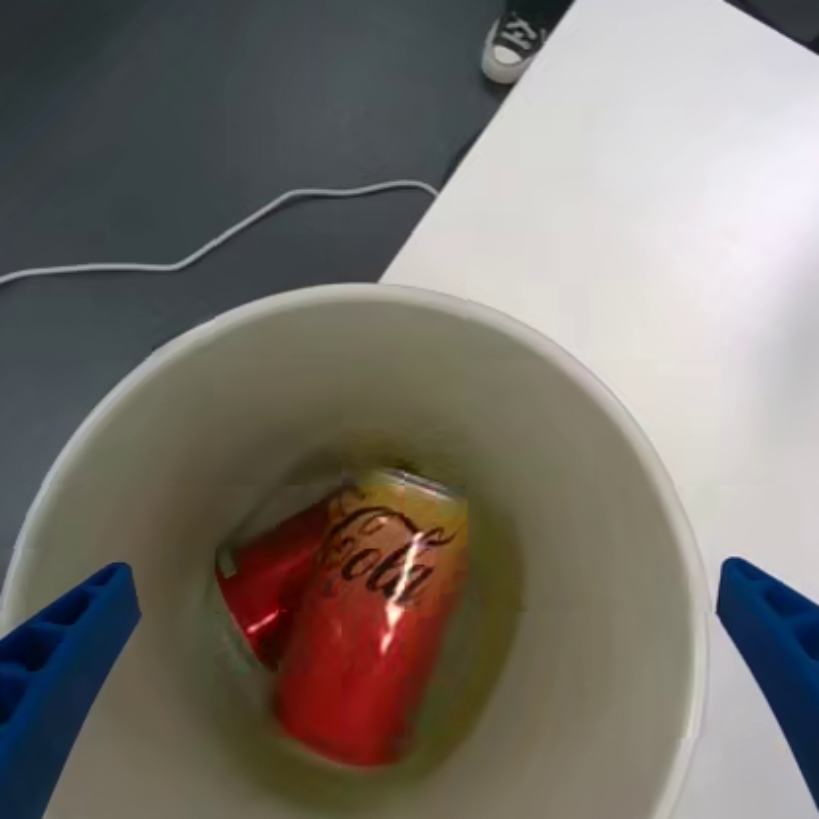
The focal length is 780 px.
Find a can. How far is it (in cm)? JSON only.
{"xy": [391, 567], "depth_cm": 36.0}
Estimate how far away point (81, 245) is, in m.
1.299
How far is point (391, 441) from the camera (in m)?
0.402
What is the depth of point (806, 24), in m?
1.612
